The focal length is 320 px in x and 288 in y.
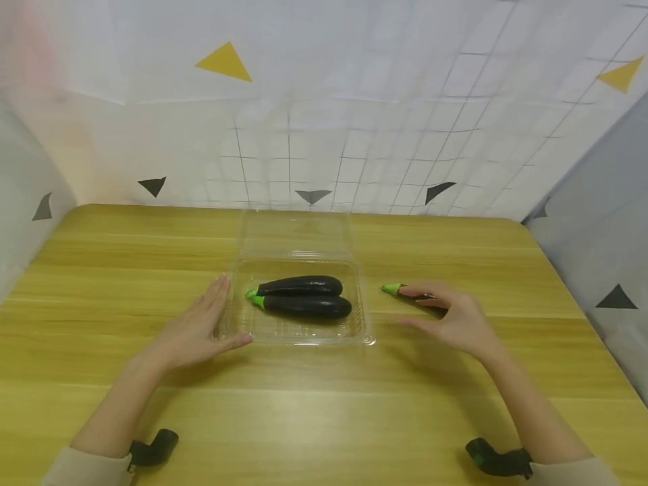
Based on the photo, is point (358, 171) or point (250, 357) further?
point (358, 171)

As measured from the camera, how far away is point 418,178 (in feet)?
2.179

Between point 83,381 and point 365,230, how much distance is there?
56.8 centimetres

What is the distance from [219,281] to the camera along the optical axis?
49.4cm

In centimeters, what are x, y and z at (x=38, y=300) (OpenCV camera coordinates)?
(-48.4, 10.8, 49.8)

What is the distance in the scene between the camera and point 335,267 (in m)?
0.580

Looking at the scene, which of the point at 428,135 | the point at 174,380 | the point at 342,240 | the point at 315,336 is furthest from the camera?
the point at 342,240

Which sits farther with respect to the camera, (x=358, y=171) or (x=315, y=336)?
(x=358, y=171)

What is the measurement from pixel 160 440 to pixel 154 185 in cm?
48.5

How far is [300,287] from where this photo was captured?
551 mm

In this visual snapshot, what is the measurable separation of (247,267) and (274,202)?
189 millimetres

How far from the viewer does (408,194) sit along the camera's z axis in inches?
27.61

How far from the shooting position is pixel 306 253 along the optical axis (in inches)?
24.74

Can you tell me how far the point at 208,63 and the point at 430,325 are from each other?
1.571 feet

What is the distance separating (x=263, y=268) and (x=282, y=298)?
7.8cm

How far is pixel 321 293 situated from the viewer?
0.554 meters

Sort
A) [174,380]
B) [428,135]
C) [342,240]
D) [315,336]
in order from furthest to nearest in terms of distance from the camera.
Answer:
[342,240]
[428,135]
[315,336]
[174,380]

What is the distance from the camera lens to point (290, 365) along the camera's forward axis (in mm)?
481

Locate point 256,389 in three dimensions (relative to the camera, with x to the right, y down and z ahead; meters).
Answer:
(-0.096, 0.231, 0.447)

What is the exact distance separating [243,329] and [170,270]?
8.06 inches

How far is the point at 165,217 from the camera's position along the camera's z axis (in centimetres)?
68.3

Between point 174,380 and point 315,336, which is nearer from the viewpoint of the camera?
point 174,380

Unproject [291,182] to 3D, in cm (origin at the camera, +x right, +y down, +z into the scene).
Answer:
(-6.5, -13.6, 64.4)
